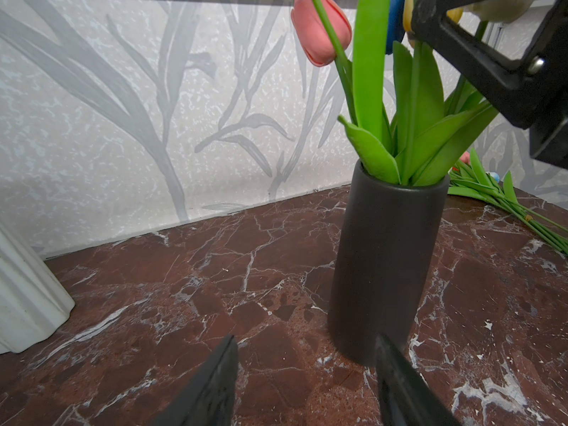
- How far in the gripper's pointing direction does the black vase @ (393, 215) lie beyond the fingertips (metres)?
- ~0.095 m.
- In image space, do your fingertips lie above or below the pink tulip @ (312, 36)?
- Below.
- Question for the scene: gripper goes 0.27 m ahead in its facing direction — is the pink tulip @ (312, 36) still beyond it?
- No.
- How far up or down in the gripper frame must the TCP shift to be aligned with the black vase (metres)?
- Up: 0.007 m.
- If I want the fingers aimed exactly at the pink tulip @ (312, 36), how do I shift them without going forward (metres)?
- Right: 0.007 m and up: 0.113 m.
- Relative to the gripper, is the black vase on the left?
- No.
